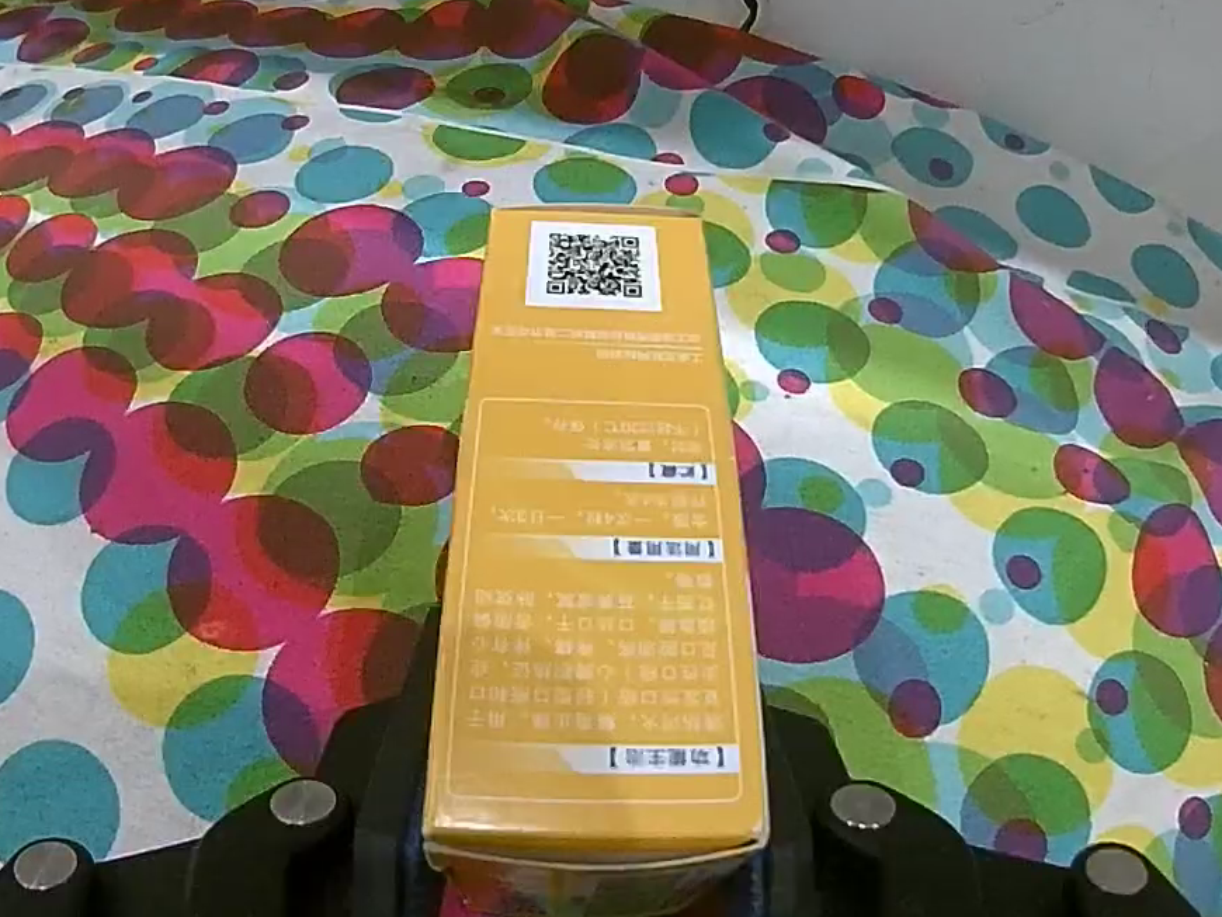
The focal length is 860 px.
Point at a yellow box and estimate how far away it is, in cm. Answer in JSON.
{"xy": [593, 770], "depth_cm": 7.0}
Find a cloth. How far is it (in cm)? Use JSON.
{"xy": [31, 497], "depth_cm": 13.8}
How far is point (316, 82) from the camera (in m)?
0.231
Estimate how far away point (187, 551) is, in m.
0.135
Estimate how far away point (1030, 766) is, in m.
0.118
